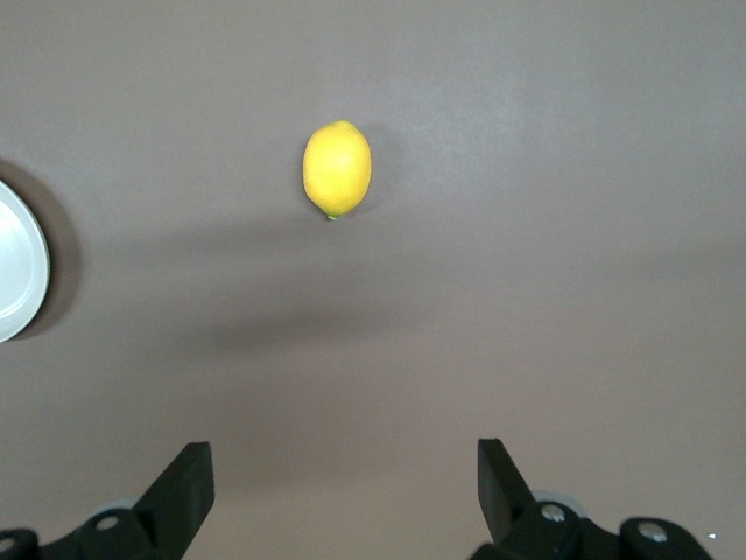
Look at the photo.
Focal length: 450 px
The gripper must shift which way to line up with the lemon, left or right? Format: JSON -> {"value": "left"}
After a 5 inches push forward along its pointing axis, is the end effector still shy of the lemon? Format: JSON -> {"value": true}
